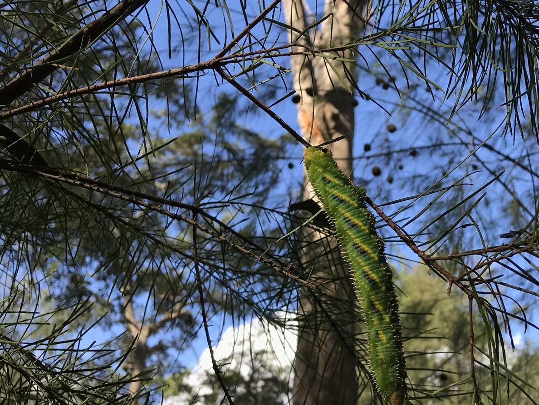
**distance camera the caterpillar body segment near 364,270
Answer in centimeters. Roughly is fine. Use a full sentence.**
From where the picture was taken, the caterpillar body segment near 364,270 is about 33 cm away.

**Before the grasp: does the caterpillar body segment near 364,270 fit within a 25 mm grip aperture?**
yes

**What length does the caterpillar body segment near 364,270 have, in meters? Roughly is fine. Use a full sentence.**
Taking its longest dimension, the caterpillar body segment near 364,270 measures about 0.10 m.

